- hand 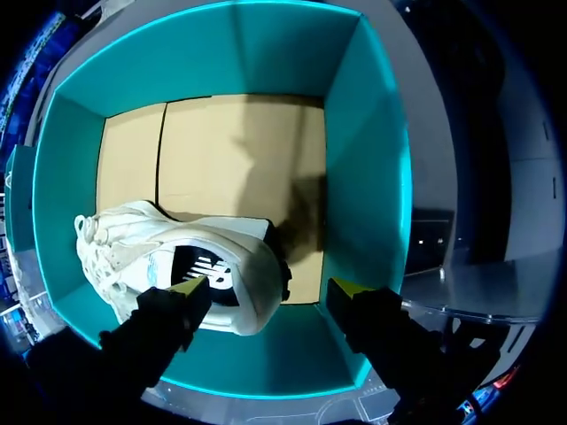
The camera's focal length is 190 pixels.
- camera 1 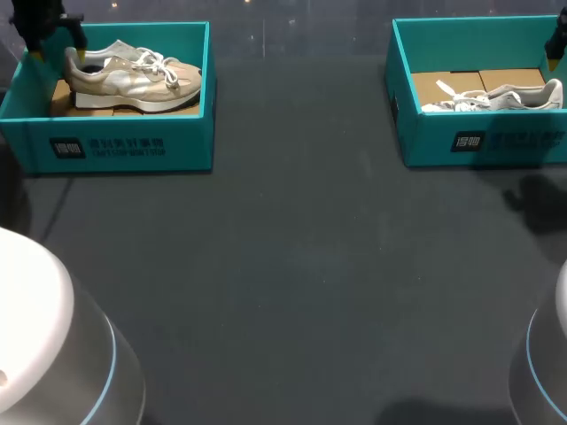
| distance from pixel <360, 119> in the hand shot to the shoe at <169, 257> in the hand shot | 7.2 inches |
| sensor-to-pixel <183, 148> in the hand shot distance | 8.1 inches |
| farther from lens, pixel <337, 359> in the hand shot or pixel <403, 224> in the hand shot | pixel <337, 359> in the hand shot |
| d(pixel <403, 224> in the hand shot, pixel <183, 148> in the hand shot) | 9.3 inches |
